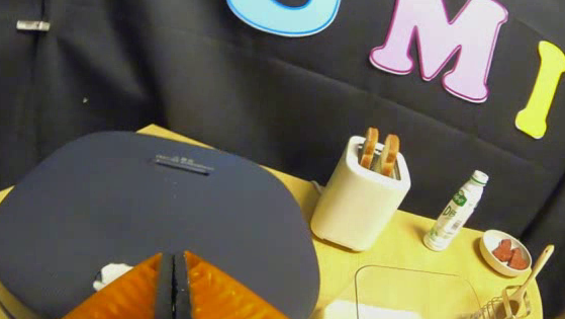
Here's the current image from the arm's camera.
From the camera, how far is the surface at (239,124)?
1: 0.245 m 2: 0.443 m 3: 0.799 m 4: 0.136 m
3
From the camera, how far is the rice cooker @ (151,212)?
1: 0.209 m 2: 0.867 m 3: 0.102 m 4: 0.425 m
1
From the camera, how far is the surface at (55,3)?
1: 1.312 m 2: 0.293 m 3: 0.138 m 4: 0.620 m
4
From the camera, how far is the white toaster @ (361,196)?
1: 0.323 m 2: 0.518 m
2
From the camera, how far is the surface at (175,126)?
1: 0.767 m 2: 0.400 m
1
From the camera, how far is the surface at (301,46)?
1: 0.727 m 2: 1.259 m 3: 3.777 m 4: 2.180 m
1
